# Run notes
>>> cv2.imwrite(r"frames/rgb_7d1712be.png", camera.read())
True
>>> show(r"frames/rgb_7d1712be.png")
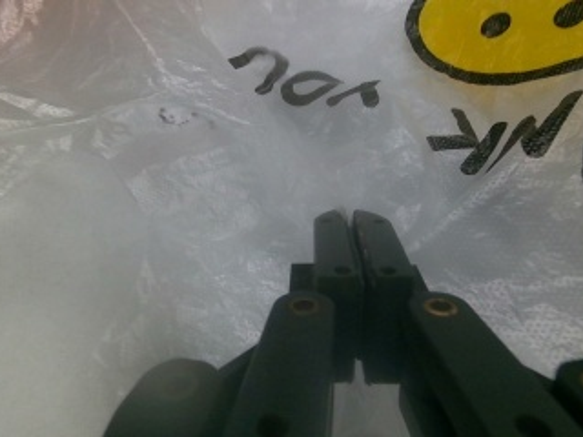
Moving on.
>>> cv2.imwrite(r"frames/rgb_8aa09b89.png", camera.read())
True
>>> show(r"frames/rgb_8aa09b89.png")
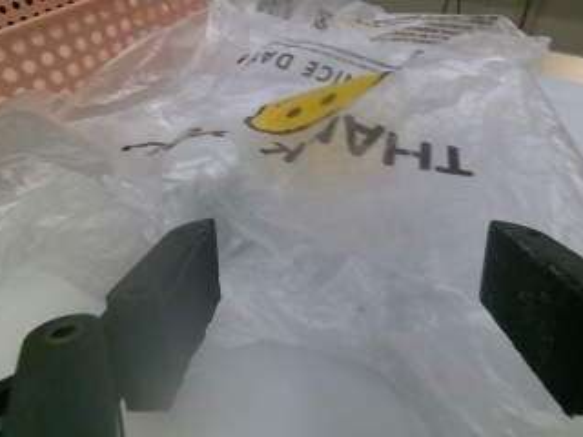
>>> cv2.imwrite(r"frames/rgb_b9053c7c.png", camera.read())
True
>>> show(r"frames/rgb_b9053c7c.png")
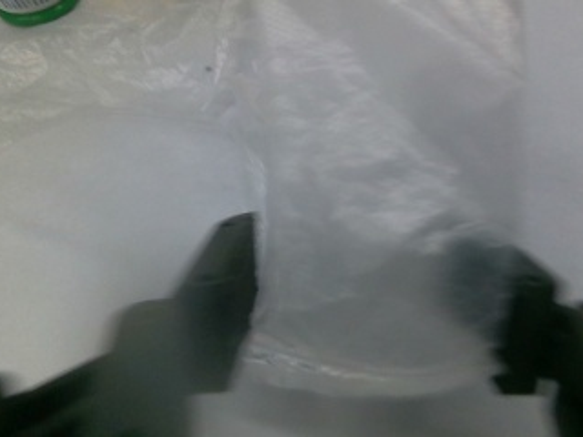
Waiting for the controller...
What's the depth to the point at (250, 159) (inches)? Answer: 6.2
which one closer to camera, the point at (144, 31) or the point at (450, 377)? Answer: point at (450, 377)
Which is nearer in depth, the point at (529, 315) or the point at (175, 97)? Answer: point at (529, 315)
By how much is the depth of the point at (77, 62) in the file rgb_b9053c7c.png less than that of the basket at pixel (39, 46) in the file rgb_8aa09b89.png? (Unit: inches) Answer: 4.8
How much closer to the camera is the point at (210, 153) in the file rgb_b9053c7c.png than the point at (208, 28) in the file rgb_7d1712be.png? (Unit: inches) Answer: 1.5
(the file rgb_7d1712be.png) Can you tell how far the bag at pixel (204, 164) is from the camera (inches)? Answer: 6.3
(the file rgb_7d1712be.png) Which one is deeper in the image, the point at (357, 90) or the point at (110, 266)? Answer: point at (357, 90)
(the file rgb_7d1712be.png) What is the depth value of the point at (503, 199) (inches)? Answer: 4.4
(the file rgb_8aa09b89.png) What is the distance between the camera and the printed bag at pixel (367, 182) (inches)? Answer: 9.6
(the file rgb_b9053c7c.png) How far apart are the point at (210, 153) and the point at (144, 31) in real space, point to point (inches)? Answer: 2.9
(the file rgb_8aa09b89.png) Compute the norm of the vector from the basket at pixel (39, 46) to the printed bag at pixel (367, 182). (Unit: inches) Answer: 10.4
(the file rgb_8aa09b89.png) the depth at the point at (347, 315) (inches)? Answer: 8.0
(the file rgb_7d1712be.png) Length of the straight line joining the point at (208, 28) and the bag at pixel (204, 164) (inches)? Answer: 3.3
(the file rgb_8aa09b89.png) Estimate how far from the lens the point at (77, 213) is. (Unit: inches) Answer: 10.7
